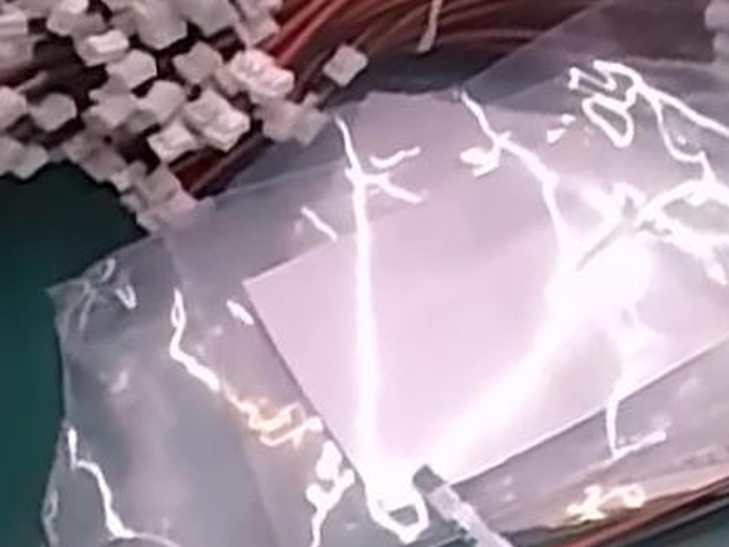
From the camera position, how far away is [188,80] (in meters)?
0.243

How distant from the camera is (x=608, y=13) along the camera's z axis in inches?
9.97

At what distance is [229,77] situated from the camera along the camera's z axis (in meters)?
0.243

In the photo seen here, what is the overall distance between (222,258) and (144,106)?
3.0cm

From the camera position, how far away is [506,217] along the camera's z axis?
0.243 meters

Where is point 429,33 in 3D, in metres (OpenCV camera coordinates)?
(0.013, -0.047, 0.272)

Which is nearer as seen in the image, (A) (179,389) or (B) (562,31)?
(A) (179,389)

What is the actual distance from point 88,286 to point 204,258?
0.068ft

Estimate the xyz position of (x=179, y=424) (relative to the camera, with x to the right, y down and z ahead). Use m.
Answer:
(-0.030, 0.024, 0.226)

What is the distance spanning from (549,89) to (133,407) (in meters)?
0.095

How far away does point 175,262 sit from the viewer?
0.250 metres

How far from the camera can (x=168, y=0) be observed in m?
0.235

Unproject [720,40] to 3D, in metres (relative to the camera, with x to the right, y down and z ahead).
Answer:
(0.066, -0.043, 0.258)

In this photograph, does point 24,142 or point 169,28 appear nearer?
point 169,28

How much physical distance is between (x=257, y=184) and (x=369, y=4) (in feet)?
0.130

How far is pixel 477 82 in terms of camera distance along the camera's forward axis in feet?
0.844

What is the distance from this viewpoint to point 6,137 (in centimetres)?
25.5

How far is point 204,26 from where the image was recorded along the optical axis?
239 millimetres

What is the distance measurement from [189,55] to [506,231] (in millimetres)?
63

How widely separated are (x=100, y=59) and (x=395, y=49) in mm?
60

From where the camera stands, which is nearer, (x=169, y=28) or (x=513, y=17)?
(x=169, y=28)
